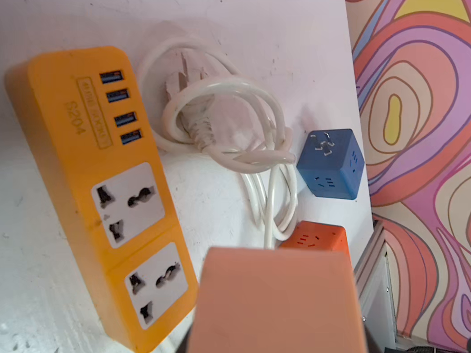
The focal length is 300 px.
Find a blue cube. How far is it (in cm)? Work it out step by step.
Position in the image: (330, 165)
Edge pixels: (327, 197), (333, 130)
Apparent size = √((333 - 327)² + (197 - 130)²) = 67 px
Physical size ≈ 8.0 cm
Depth = focal length · physical size / apparent size = 300 · 8.0 / 67 = 35.8 cm
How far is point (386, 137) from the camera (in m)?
0.61
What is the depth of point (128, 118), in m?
0.17
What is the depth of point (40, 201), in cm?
15.7
